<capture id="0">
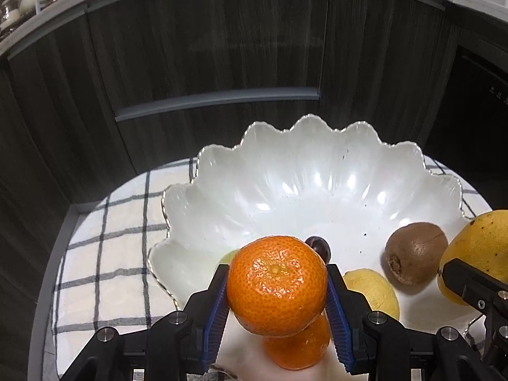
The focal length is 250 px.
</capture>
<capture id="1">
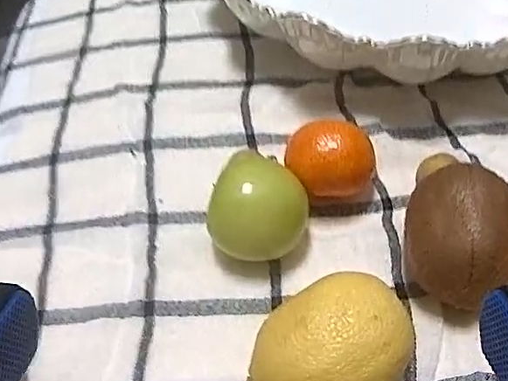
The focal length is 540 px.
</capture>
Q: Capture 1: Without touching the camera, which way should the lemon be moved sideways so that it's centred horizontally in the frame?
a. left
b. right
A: a
